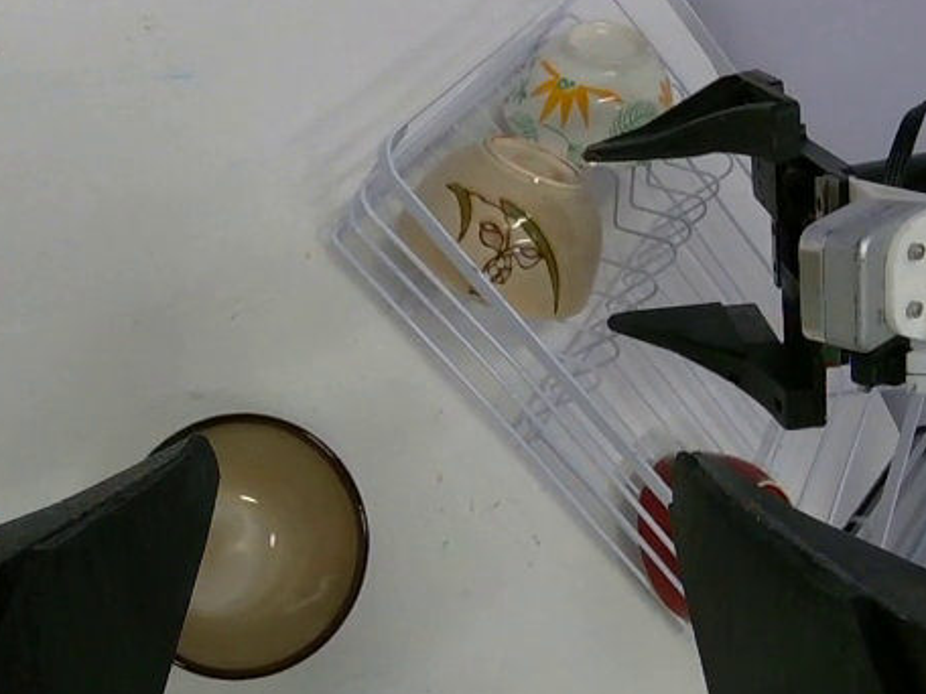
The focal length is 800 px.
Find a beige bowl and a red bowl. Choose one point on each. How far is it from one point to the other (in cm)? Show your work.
Beige bowl: pixel (512, 203), depth ≈ 39.5 cm
Red bowl: pixel (652, 573), depth ≈ 51.9 cm
Difference in the image plane ≈ 23.6 cm
Depth difference = 51.9 − 39.5 = 12.4 cm
Straight-line distance = √(difference in the image plane² + depth difference²) = √(23.6² + 12.4²) = 26.7 cm
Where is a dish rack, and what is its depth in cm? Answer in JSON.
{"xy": [663, 244], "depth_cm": 64.8}
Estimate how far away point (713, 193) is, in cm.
70.5
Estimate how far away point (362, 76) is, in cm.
51.5
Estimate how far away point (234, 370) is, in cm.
41.8
